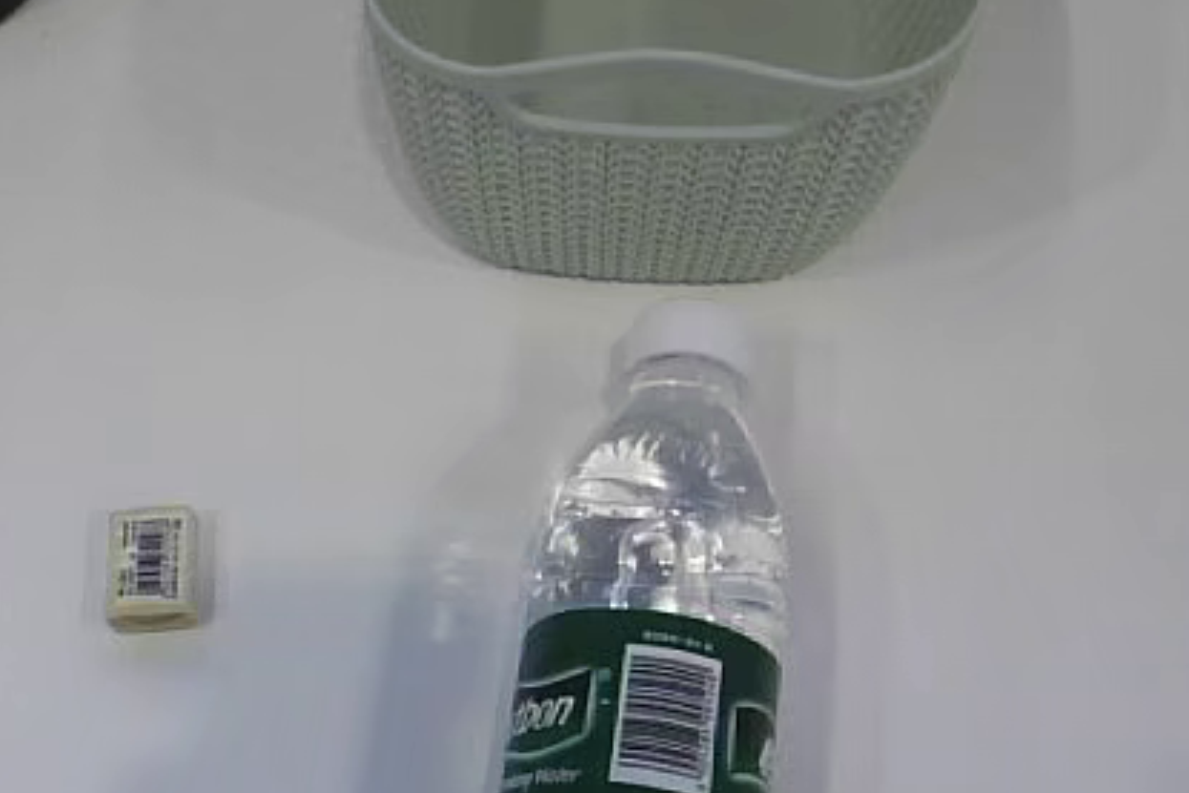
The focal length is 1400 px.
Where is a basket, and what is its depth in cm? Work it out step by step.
Position in the image: (608, 118)
Edge pixels: (393, 121), (926, 121)
Span in the image = 926 - 393 = 533 px
Actual span ~ 13.0 cm
Distance from the camera = focal length * actual span / span in the image = 1400 * 13.0 / 533 = 34.1 cm
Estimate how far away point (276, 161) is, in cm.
43.7
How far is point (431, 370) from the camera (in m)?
0.402
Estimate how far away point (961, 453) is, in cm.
38.0
